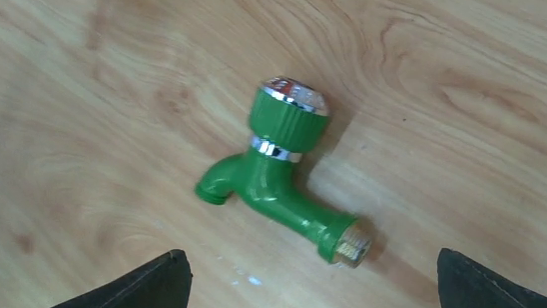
<question>Given the fingertips' 20 cm straight-line range, does the chrome cap at (287, 90) lie in range? (Y/N)</question>
<answer>Y.</answer>
<question>Can you tell me whether moving the gripper 17 cm forward would bring its fingertips beyond the green faucet at (287, 120)? (Y/N)</question>
<answer>Y.</answer>
